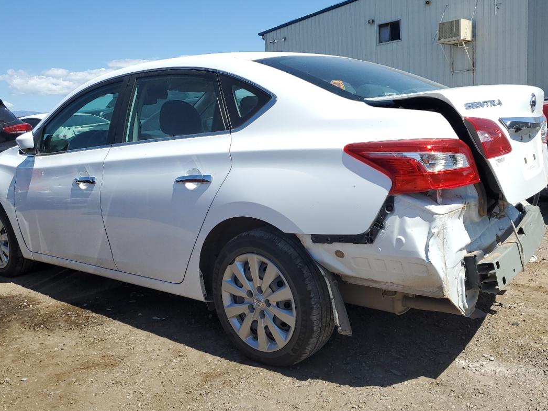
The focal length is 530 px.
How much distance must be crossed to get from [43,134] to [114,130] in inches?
40.8

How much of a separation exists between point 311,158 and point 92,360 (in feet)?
5.91

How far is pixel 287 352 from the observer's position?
9.04 feet

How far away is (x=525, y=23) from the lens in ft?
52.1

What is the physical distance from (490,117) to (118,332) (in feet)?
8.59

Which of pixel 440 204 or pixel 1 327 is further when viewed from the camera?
pixel 1 327

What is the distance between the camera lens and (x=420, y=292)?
2.36 m

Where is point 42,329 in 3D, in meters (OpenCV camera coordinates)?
(-1.59, 0.85, 3.66)

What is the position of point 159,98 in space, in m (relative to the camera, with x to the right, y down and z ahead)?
(-0.73, -0.68, 3.40)

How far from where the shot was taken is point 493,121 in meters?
2.61

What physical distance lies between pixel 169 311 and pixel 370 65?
223cm

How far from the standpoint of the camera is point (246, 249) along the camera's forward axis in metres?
2.78

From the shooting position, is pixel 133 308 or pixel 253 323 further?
pixel 133 308

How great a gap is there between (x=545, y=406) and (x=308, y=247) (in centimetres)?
129

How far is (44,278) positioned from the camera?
4766 millimetres

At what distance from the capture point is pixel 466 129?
2502mm

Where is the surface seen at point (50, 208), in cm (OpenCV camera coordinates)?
(-166, 2, 397)

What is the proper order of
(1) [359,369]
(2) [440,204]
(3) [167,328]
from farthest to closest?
(3) [167,328], (1) [359,369], (2) [440,204]

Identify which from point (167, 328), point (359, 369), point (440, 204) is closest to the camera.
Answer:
point (440, 204)

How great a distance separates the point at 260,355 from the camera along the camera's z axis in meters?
2.87

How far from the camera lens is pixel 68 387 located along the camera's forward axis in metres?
2.86

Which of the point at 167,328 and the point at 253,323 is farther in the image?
the point at 167,328

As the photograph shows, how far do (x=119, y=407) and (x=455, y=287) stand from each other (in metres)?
1.71
